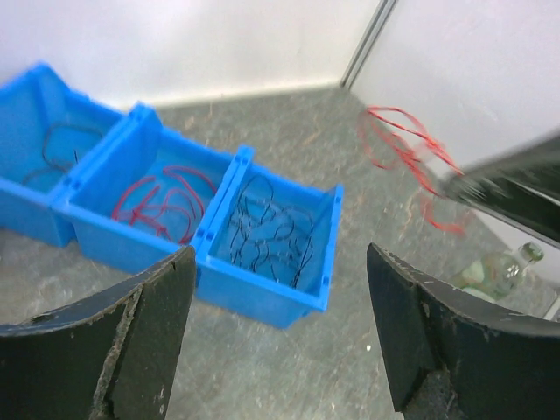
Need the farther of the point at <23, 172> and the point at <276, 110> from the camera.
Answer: the point at <276, 110>
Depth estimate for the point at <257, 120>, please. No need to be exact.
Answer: 28 inches
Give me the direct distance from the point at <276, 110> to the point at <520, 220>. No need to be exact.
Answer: 25 inches
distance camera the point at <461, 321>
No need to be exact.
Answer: 3 inches
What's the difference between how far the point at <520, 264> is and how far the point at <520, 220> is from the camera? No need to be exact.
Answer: 11 inches
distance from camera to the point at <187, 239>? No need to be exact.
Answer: 19 inches
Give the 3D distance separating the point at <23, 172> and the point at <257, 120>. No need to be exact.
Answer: 16 inches
